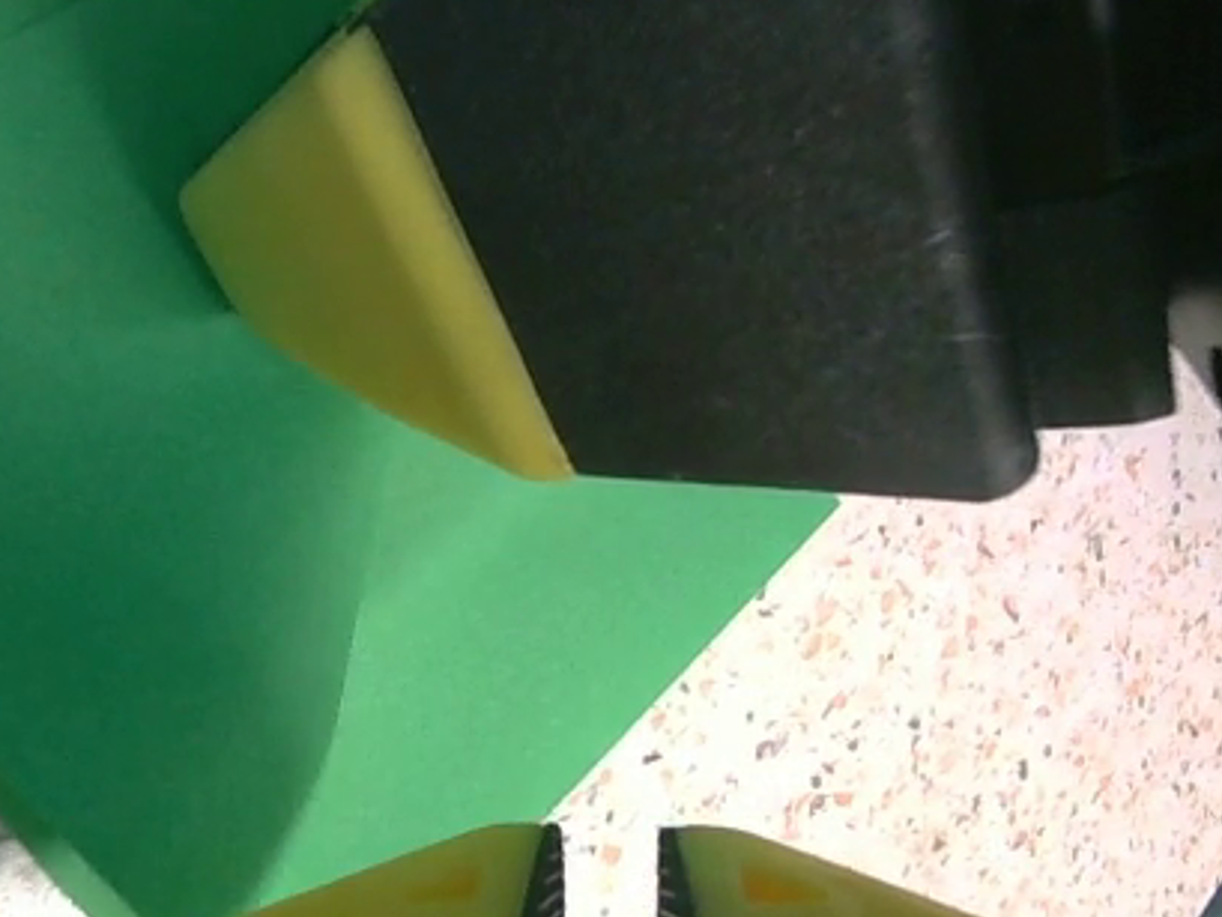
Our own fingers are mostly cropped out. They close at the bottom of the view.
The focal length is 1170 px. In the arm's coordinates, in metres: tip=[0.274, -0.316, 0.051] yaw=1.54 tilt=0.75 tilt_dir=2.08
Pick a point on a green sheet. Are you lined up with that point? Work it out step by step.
Green sheet: at (240, 637)
Going straight down, the gripper lands at: (382, 746)
Gap right in the picture ≈ -0.015 m
Gap up in the picture ≈ 0.015 m
Picture right, in the arm's axes = (cos(yaw), sin(yaw)) = (cos(1.54), sin(1.54)) = (0.031, 1.000)
Picture up, in the arm's axes = (-sin(yaw), cos(yaw)) = (-1.000, 0.031)
Move = gap right * picture right + gap up * picture up = -0.015 * (0.031, 1.000) + 0.015 * (-1.000, 0.031) = (-0.015, -0.015) m
Target = tip + move = (0.274, -0.316) + (-0.015, -0.015) = (0.259, -0.331) m
Distance to move = sqrt((-0.015)^2 + (-0.015)^2) = 0.021 m
Lined up (within 0.02 m)? 0.021 >= 0.02, so no
